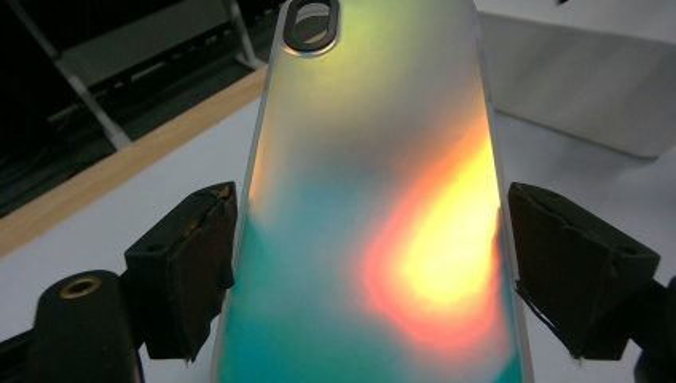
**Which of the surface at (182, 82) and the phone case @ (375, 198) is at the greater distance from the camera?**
The surface at (182, 82)

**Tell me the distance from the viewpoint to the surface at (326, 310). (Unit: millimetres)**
About 88 mm

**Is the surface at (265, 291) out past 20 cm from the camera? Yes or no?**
No

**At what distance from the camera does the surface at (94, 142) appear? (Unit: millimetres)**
About 1562 mm

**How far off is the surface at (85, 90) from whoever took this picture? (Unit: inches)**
About 53.5 in

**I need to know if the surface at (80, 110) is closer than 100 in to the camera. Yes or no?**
Yes

